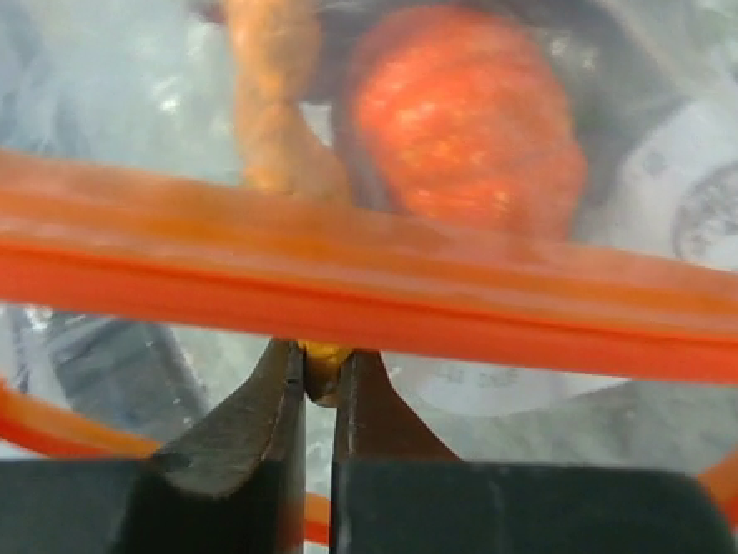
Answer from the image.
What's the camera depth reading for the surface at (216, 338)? 0.342 metres.
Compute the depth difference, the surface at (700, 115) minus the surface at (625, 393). -0.027 metres.
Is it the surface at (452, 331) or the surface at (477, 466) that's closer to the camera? The surface at (477, 466).
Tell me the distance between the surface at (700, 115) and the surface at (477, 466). 0.170 metres.
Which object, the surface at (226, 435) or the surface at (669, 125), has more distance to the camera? The surface at (669, 125).
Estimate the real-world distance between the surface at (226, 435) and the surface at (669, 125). 0.151 metres.
